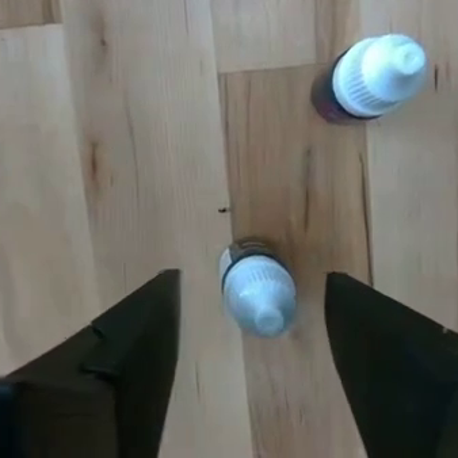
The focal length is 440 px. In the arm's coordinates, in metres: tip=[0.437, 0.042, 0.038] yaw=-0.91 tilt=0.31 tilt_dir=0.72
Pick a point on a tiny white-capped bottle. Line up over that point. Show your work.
Tiny white-capped bottle: at (259, 289)
Where the gripper would land: (262, 294)
Error right in the picture ~ -0.001 m
Error up in the picture ~ 0.003 m
Picture right, in the arm's axes = (cos(yaw), sin(yaw)) = (cos(-0.91), sin(-0.91)) = (0.614, -0.790)
Picture up, in the arm's axes = (-sin(yaw), cos(yaw)) = (0.790, 0.614)
Move = error right * picture right + error up * picture up = -0.001 * (0.614, -0.790) + 0.003 * (0.790, 0.614) = (0.002, 0.003) m
New position = tip + move = (0.437, 0.042) + (0.002, 0.003) = (0.439, 0.045) m
Distance to move = sqrt(0.002**2 + 0.003**2) = 0.004 m
Lined up already (within 0.02 m)? 0.004 < 0.02, so yes
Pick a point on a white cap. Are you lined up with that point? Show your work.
White cap: at (378, 76)
Where the gripper would land: (262, 294)
Error right in the picture ~ 0.024 m
Error up in the picture ~ 0.050 m
Picture right, in the arm's axes = (cos(yaw), sin(yaw)) = (cos(-0.91), sin(-0.91)) = (0.614, -0.790)
Picture up, in the arm's axes = (-sin(yaw), cos(yaw)) = (0.790, 0.614)
Move = error right * picture right + error up * picture up = 0.024 * (0.614, -0.790) + 0.050 * (0.790, 0.614) = (0.054, 0.012) m
New position = tip + move = (0.437, 0.042) + (0.054, 0.012) = (0.491, 0.054) m
Distance to move = sqrt(0.054**2 + 0.012**2) = 0.055 m
Lined up (within 0.02 m)? 0.055 >= 0.02, so no
